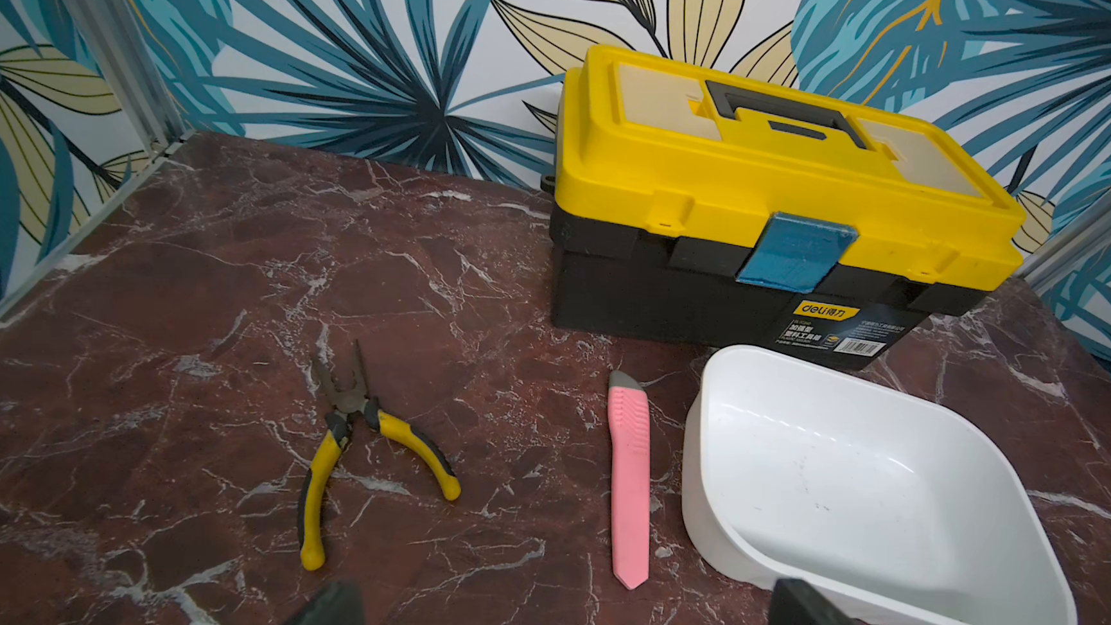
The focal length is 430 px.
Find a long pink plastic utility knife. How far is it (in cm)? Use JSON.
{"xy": [627, 396], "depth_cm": 36.1}
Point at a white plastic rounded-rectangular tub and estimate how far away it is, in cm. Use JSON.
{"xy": [845, 487], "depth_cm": 35.9}
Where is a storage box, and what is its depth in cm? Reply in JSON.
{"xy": [785, 220], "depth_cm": 29.5}
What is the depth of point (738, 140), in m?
0.299
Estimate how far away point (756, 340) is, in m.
0.412
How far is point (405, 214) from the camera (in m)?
0.465
